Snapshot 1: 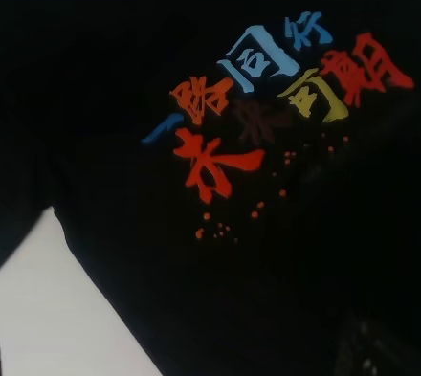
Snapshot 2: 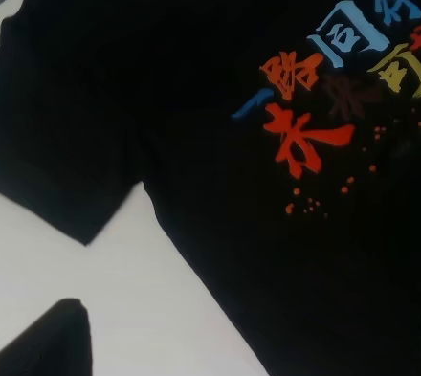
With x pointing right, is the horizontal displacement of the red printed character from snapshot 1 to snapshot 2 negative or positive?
Positive
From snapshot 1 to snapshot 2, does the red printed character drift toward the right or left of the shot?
Right
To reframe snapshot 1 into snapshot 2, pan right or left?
Left
